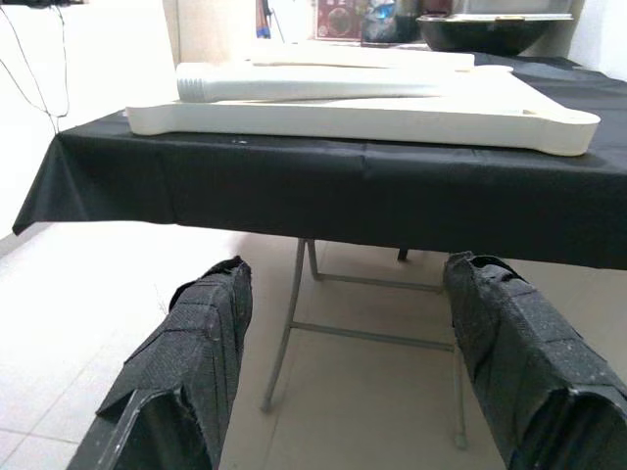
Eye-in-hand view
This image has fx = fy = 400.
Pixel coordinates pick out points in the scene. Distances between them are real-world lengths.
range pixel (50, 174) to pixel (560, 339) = 54 cm.
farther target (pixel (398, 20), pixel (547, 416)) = Pixel (398, 20).
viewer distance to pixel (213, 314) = 8 cm.
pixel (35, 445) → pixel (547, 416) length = 114 cm.
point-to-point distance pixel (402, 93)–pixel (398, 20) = 105 cm.
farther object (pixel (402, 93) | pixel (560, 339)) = Pixel (402, 93).
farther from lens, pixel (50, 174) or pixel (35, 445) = Pixel (35, 445).
